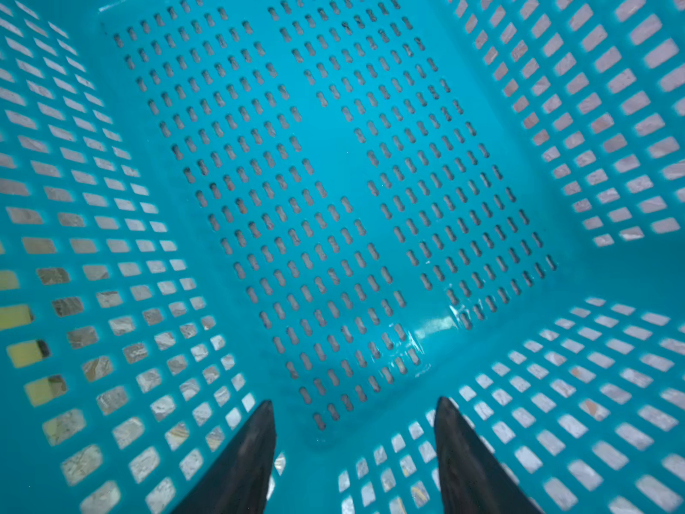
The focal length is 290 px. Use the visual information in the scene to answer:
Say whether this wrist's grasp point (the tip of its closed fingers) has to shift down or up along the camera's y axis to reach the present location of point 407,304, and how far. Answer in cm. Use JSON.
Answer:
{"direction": "up", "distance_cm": 2.3}

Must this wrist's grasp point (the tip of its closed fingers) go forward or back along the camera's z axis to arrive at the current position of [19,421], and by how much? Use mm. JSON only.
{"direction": "back", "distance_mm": 19}

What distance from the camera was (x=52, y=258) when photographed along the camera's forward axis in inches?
4.03

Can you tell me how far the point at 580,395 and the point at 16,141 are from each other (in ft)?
0.79

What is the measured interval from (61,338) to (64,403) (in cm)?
1.9

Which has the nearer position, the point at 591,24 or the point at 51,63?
the point at 591,24

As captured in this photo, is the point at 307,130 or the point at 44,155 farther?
the point at 307,130

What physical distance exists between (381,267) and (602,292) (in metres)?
0.12

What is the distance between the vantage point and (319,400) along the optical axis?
0.16 m

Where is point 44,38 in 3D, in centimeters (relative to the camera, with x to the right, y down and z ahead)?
(-15.1, -10.3, 14.9)

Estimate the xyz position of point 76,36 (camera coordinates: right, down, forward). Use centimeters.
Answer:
(-15.2, -11.8, 16.8)

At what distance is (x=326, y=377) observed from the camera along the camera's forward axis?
164 mm

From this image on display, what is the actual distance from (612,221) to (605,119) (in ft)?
0.17

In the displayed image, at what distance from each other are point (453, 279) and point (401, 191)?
0.189ft

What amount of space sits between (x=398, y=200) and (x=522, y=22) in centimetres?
10.4

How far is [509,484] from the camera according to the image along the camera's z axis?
62 mm

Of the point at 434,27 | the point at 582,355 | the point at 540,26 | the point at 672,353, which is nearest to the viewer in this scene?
the point at 672,353

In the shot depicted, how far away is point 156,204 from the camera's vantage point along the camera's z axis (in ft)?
0.52

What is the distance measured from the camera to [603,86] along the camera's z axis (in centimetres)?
12.5

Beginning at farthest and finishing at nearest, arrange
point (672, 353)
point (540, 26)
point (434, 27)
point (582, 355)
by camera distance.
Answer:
point (434, 27)
point (540, 26)
point (582, 355)
point (672, 353)

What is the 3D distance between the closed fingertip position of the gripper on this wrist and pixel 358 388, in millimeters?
73

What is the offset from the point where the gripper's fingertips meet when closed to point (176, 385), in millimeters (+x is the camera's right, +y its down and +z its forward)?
(-69, 0, 23)

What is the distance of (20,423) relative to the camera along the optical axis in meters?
0.08

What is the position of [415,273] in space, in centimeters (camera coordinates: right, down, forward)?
(4.4, 0.9, 16.9)

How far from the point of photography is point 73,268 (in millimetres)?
107

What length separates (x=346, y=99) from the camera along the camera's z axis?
17.6 cm

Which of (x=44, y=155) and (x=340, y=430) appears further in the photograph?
(x=340, y=430)
